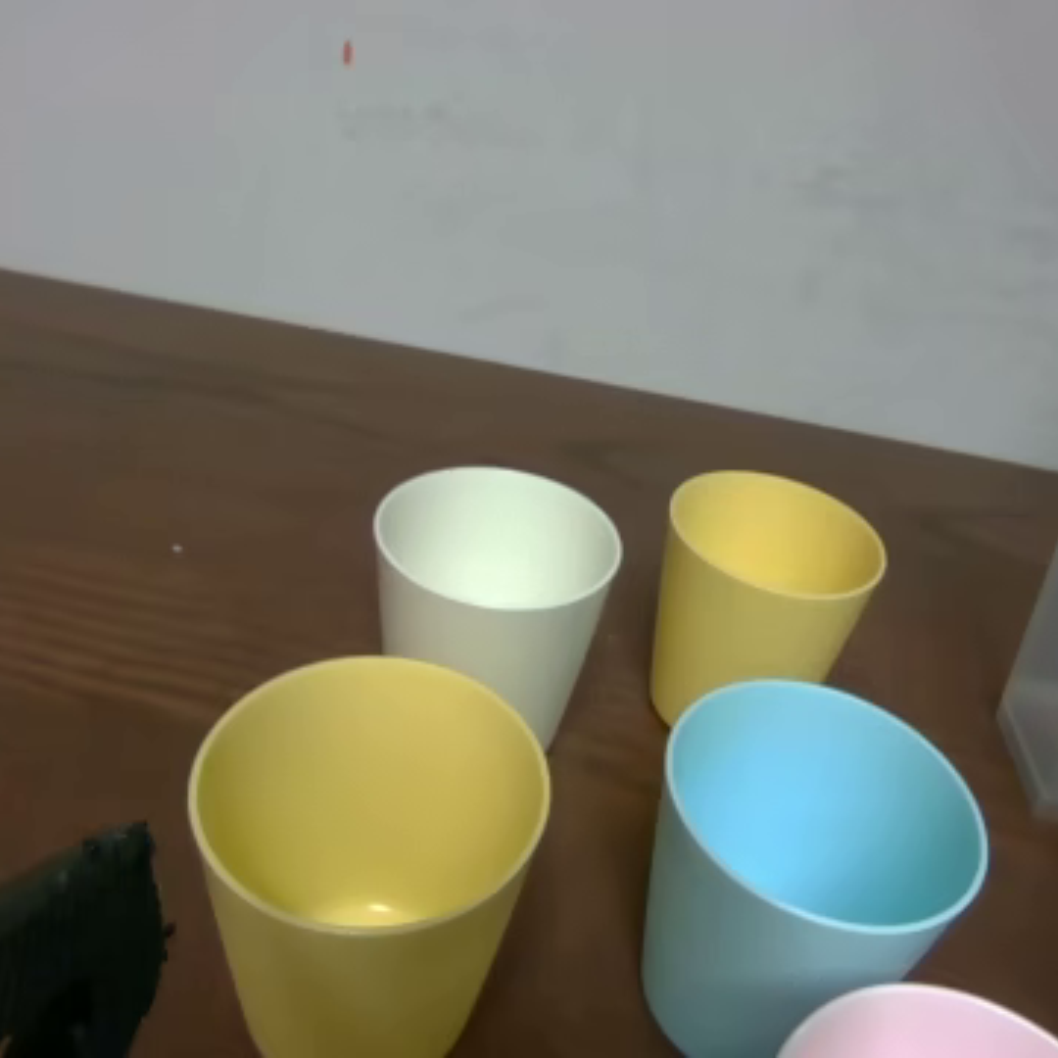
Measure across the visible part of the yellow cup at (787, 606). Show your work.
True size ≈ 6.4 cm
Opposite edges: (662, 590), (858, 616)
Size in the image = √((858 − 662)² + (616 − 590)²) = 198 px
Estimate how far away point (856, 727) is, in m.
0.258
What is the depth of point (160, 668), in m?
0.339
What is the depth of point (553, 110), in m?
0.516
